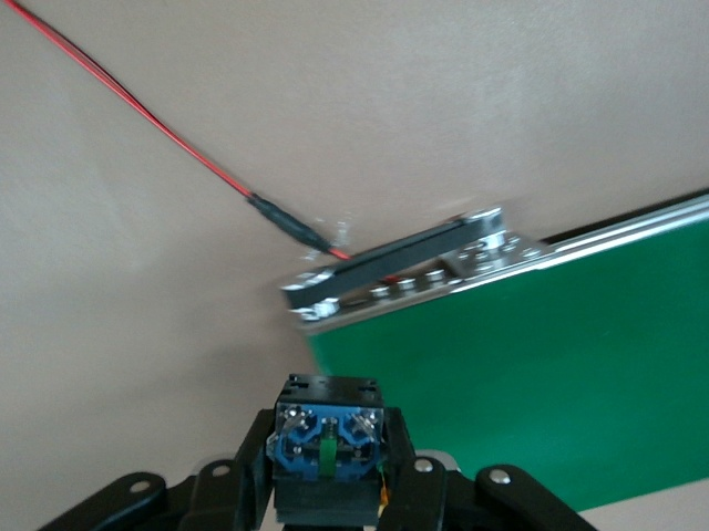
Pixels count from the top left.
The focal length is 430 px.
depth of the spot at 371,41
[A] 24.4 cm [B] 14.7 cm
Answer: A
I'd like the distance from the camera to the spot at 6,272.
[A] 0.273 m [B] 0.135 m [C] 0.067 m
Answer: A
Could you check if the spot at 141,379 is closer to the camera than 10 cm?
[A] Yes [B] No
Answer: B
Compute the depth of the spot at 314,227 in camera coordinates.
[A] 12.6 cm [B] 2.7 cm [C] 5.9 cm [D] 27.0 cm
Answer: D
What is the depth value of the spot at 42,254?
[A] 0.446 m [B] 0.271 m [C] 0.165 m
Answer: B
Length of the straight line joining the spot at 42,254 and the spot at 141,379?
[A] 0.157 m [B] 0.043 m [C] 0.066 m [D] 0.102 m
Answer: D
